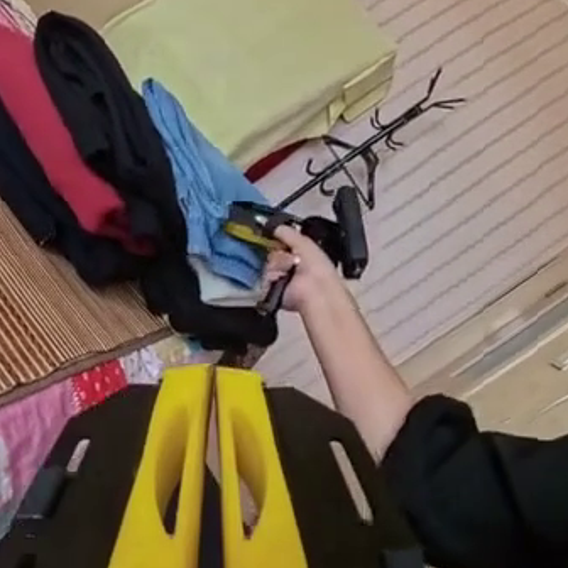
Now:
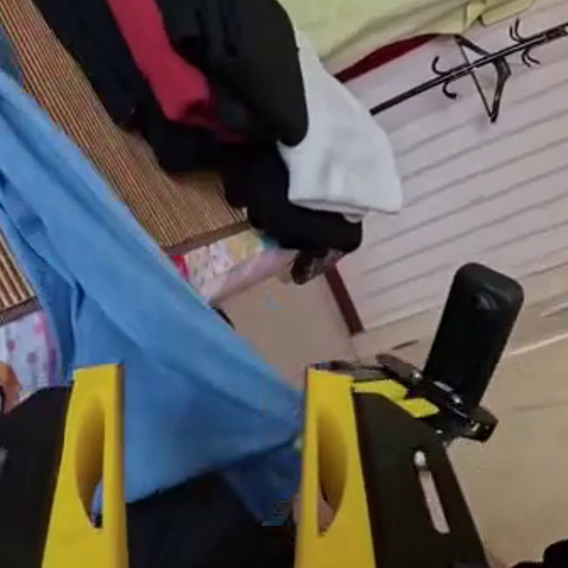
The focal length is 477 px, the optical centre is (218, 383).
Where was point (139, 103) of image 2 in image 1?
[57, 222]
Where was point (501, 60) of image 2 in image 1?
[367, 150]
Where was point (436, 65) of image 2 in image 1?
[310, 167]
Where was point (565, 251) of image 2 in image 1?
[460, 312]
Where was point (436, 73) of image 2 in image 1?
[312, 175]
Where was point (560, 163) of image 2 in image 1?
[438, 231]
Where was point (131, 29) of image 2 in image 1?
[44, 153]
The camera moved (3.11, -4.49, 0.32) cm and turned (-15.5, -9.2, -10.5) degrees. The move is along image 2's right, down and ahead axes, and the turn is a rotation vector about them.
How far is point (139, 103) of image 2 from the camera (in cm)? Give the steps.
Match in image 1: (57, 222)
Lens distortion: too large to triangulate
Depth by eye ≈ 51.7 cm
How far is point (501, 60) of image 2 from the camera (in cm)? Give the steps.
Match in image 1: (367, 150)
Lens distortion: too large to triangulate
Depth by eye ≈ 165.3 cm
